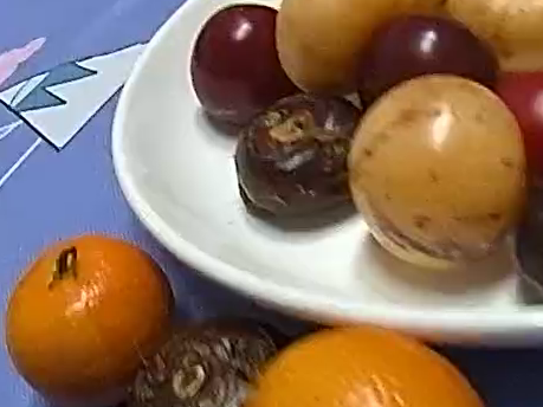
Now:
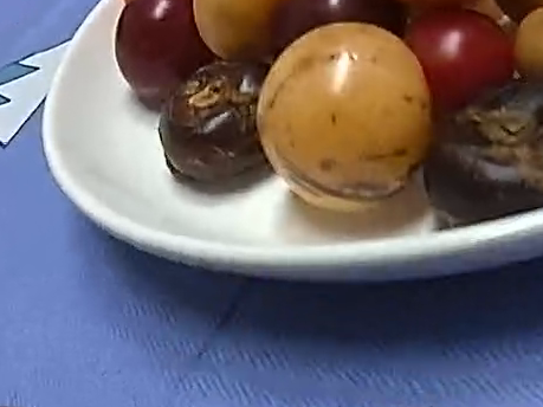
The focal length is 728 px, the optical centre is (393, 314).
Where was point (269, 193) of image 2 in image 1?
[347, 238]
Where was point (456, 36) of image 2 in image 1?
out of view
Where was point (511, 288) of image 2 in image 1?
out of view
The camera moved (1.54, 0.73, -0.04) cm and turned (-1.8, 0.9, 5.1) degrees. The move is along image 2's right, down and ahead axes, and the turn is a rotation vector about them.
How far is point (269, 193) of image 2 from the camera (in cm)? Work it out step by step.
In image 1: (347, 238)
Lens distortion: small
Corrected for the turn = (347, 238) rotated by (1.8, -0.9, -5.1) degrees = (328, 220)
Disparity in x = 328 - 269 = 59 px
Pixels from centre = 328 - 393 = -65 px
Depth = (focal length * move right - pixels from centre * move ahead) / disparity = (728 * 1.54 - (-65) * (-0.04)) / 59 = (1121.12 - 2.6) / 59 = 1118.52 / 59 = 19.0 cm
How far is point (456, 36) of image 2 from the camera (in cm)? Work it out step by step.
In image 1: out of view, so can't triangulate
Depth by eye: about 16.8 cm
